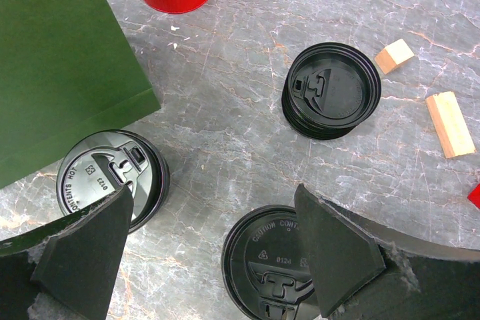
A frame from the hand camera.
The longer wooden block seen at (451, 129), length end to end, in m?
0.074 metres
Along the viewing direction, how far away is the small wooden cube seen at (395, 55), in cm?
33.0 centimetres
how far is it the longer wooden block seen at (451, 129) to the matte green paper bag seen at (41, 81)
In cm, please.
40.5 centimetres
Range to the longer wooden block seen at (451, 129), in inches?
12.7 inches
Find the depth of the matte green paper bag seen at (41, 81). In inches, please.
7.6 inches
